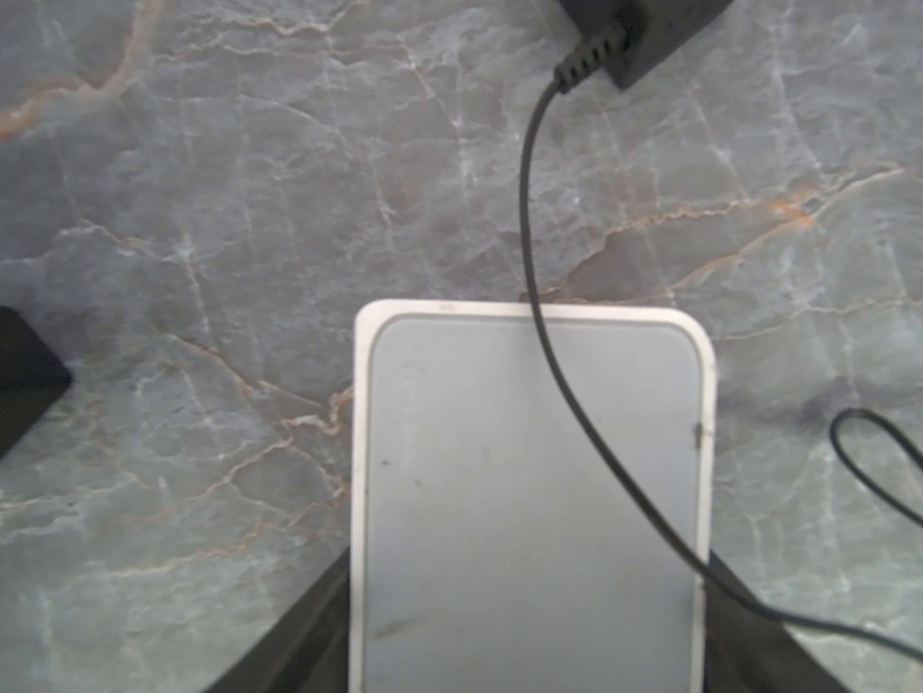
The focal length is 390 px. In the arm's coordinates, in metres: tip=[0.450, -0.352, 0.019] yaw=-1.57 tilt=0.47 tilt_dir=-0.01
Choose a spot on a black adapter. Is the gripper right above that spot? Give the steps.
Black adapter: at (657, 22)
Spot straight below the gripper: (513, 566)
Gap right in the picture ≈ 0.029 m
Gap up in the picture ≈ 0.112 m
Picture right, in the arm's axes = (cos(yaw), sin(yaw)) = (cos(-1.57), sin(-1.57)) = (0.001, -1.000)
Picture up, in the arm's axes = (-sin(yaw), cos(yaw)) = (1.000, 0.001)
Move = gap right * picture right + gap up * picture up = 0.029 * (0.001, -1.000) + 0.112 * (1.000, 0.001) = (0.112, -0.029) m
Target = tip + move = (0.450, -0.352) + (0.112, -0.029) = (0.562, -0.381) m
Length of the move = sqrt(0.112^2 + (-0.029)^2) = 0.116 m
Lined up (within 0.02 m)? 0.116 >= 0.02, so no
